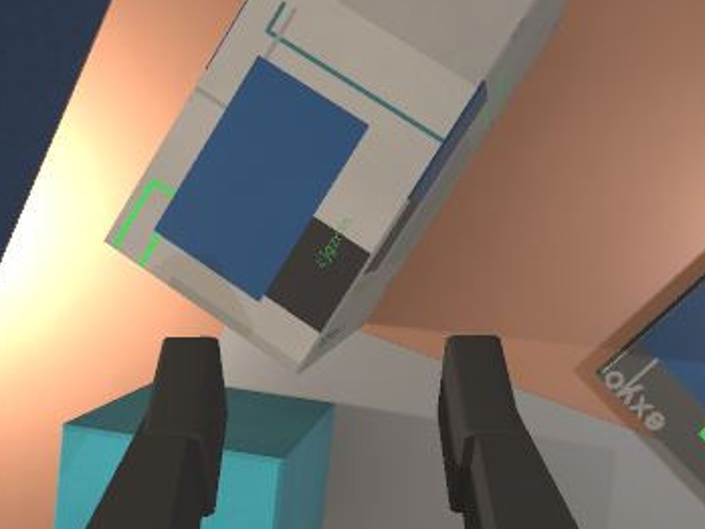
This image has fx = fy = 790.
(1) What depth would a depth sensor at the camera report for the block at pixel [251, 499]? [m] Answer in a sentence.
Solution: Measured from the camera, the block at pixel [251, 499] is 0.223 m away.
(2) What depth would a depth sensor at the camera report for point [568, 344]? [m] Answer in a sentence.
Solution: Measured from the camera, point [568, 344] is 0.276 m away.
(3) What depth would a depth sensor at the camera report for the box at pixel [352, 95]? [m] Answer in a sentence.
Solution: Measured from the camera, the box at pixel [352, 95] is 0.186 m away.
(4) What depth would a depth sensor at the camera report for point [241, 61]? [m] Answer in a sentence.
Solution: Measured from the camera, point [241, 61] is 0.190 m away.
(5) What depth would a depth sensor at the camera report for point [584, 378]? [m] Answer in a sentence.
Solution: Measured from the camera, point [584, 378] is 0.276 m away.
